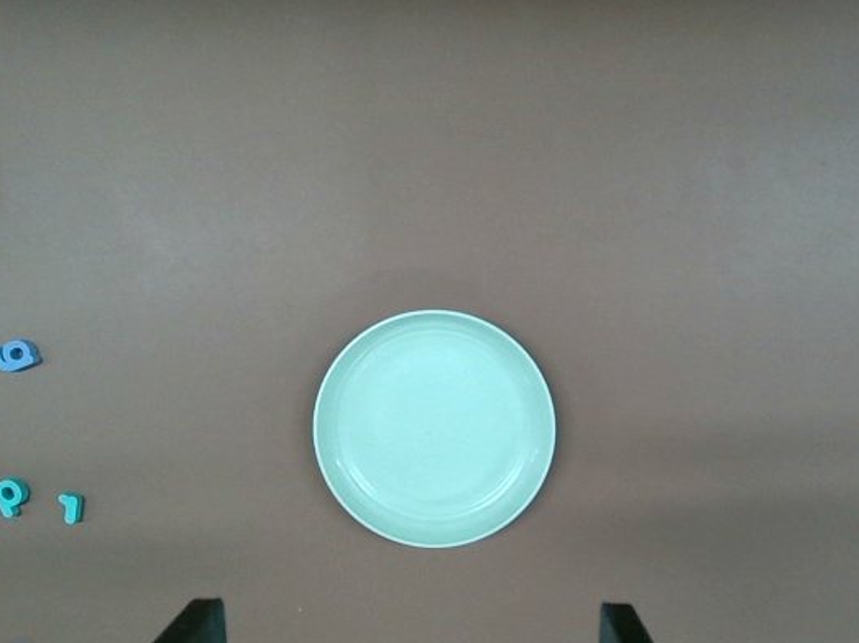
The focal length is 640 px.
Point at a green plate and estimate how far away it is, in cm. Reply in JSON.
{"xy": [432, 409], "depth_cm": 54.0}
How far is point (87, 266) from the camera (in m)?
0.532
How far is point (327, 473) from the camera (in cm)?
52.8
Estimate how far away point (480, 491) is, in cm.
54.7
